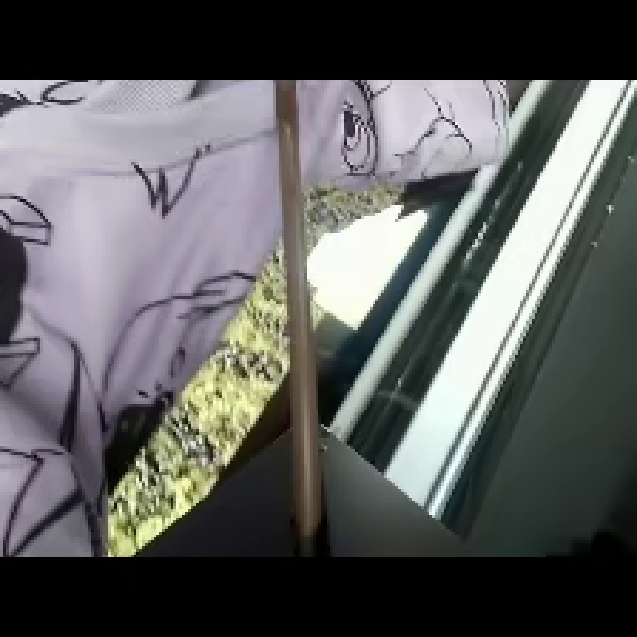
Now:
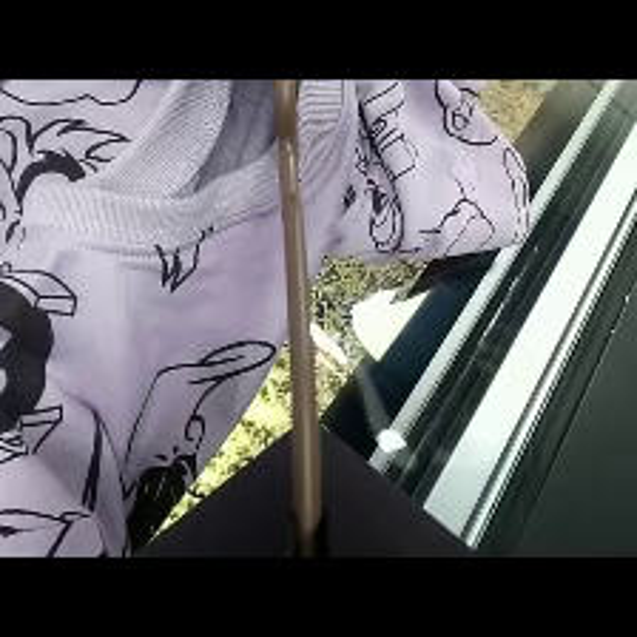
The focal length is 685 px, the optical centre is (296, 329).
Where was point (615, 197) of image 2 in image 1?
[599, 106]
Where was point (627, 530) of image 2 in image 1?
[613, 437]
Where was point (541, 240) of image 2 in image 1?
[524, 155]
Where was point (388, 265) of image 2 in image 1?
[362, 191]
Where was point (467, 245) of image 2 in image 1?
[445, 166]
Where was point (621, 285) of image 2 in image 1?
[603, 195]
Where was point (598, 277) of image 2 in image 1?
[584, 187]
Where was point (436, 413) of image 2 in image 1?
[421, 336]
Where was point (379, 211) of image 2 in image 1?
[352, 134]
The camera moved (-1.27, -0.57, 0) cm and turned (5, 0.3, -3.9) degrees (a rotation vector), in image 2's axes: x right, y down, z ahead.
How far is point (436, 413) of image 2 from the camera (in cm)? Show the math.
Match in image 1: (421, 336)
Lens distortion: small
With the camera's turn undone = (421, 336) rotated by (-5, -0.3, 3.9) degrees = (415, 404)
Disparity in x = 415 - 436 = -21 px
Pixels from centre = 415 - 296 = 119 px
Depth = (focal length * move right - pixels from centre * move ahead) / disparity = (685 * (-1.27) - 119 * 0) / (-21) = (-869.95 - 0) / (-21) = -869.95 / (-21) = 41.4 cm
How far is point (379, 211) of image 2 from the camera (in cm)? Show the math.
Match in image 1: (352, 134)
Lens distortion: small
With the camera's turn undone = (352, 134) rotated by (-5, -0.3, 3.9) degrees = (358, 201)
Disparity in x = 358 - 379 = -21 px
Pixels from centre = 358 - 296 = 62 px
Depth = (focal length * move right - pixels from centre * move ahead) / disparity = (685 * (-1.27) - 62 * 0) / (-21) = (-869.95 - 0) / (-21) = -869.95 / (-21) = 41.4 cm
